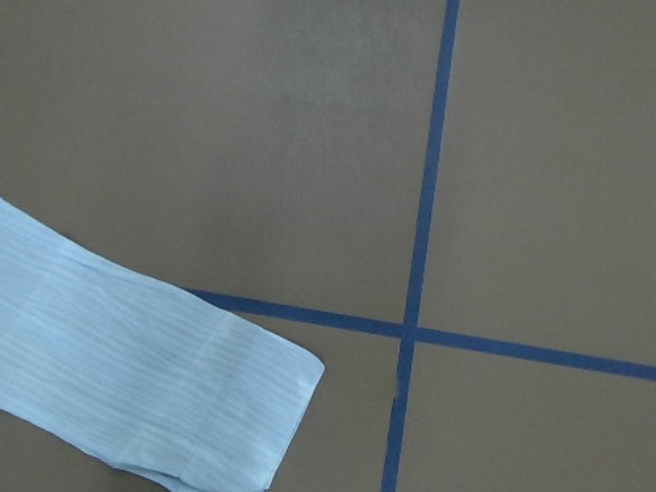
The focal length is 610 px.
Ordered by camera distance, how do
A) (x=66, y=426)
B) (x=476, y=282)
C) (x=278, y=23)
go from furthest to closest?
(x=278, y=23), (x=476, y=282), (x=66, y=426)

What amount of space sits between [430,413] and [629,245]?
191mm

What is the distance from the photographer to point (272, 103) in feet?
1.477

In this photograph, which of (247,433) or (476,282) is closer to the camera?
(247,433)

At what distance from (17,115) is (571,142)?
1.337 ft

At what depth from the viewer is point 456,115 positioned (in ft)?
1.507

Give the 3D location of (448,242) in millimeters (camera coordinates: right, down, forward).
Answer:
(86, -2, 439)

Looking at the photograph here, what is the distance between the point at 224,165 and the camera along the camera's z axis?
17.23 inches

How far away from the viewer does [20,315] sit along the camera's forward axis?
0.404 meters

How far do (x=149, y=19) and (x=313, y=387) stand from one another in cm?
29.8

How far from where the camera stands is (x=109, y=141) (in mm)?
435

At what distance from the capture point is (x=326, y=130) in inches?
17.67

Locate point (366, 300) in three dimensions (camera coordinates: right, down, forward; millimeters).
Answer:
(27, 38, 426)

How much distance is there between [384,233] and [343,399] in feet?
0.391

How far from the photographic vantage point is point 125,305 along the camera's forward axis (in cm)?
41.2

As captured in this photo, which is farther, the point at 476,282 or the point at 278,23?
the point at 278,23

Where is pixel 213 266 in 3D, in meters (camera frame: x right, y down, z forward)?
(-0.080, 0.014, 0.422)

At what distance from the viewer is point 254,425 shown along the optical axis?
15.79 inches

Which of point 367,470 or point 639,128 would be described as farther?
point 639,128

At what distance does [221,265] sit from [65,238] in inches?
4.31

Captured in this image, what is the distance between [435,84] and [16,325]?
1.133 feet

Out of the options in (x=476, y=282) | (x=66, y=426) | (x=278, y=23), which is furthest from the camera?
(x=278, y=23)

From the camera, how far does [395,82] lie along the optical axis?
0.461 meters
